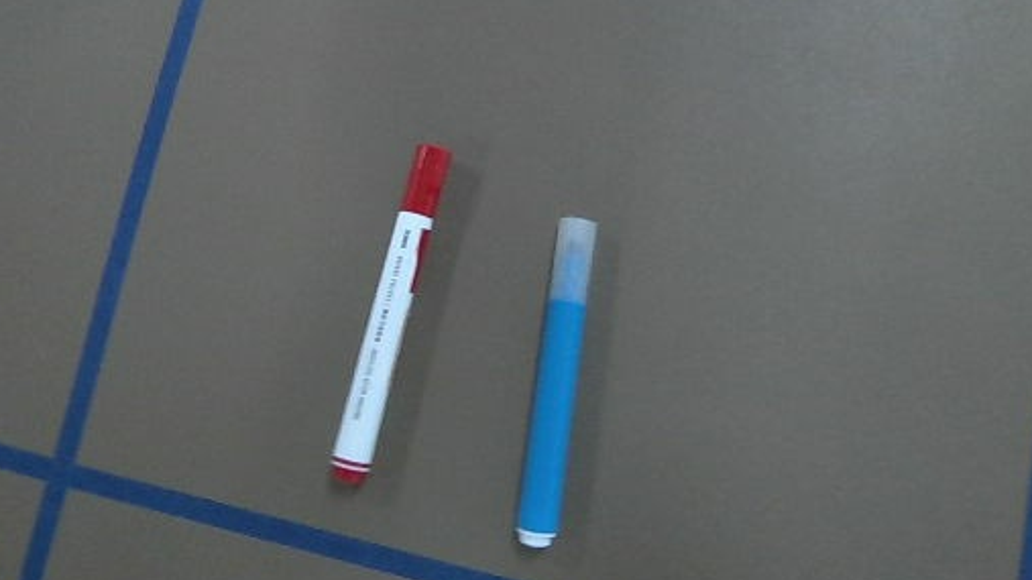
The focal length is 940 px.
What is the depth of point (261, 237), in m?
0.413
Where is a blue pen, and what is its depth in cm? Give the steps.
Location: (575, 249)
Opposite edges: (535, 547), (577, 218)
Apparent span = sqrt((577 - 535)**2 + (547 - 218)**2) = 332 px
Actual span ~ 13.3 cm
Depth = focal length * actual span / apparent span = 940 * 13.3 / 332 = 37.7 cm
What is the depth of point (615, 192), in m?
0.404
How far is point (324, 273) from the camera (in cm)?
40.8
